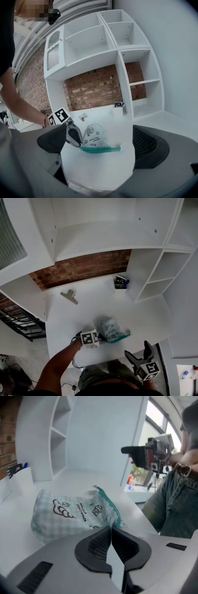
Which one's further back, the spot at [161, 464] or the spot at [78, 469]?
(A) the spot at [161, 464]
(B) the spot at [78, 469]
B

Depth to the spot at [115, 461], please.
(A) 170 mm
(B) 1444 mm
(C) 707 mm
(D) 346 mm
C

The spot at [123, 495] or the spot at [131, 497]: which one is farther away from the camera?
(A) the spot at [131, 497]
(B) the spot at [123, 495]
A

I'd like the distance from the camera to the spot at [93, 472].
(A) 234 mm
(B) 498 mm
B

how far away is the spot at [63, 495] from the camera in this shot
(A) 211 mm
(B) 413 mm
(C) 108 mm
A

How much distance lies between the spot at [161, 464] and the spot at [63, 495], point to point?
(A) 597 mm
(B) 363 mm
B

Calculate the distance from the spot at [115, 461] to the spot at [78, 469].
(A) 482 mm
(B) 264 mm
A

